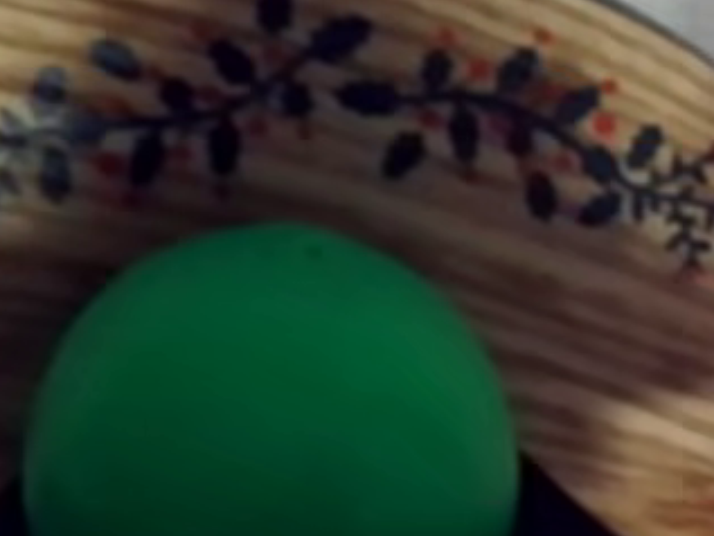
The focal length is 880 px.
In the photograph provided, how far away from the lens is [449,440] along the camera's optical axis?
0.094 m

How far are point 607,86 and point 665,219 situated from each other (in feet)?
0.080

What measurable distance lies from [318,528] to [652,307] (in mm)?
79

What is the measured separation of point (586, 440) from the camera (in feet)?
0.495

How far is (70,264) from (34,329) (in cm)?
1.3

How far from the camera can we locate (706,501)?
0.158m

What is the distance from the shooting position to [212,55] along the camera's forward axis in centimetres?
11.6

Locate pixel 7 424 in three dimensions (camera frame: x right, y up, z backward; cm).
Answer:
(-5.7, -2.6, -13.5)

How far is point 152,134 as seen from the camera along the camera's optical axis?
119 millimetres

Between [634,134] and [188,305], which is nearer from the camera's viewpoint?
[188,305]

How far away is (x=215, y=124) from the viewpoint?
11.9cm

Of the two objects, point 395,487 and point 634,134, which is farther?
point 634,134

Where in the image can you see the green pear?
(269, 453)

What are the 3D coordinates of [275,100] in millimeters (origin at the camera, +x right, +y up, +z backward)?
(-11, 23, -119)

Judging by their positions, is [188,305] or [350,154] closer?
[188,305]

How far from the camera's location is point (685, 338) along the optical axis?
0.143 metres

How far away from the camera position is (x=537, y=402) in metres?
0.147
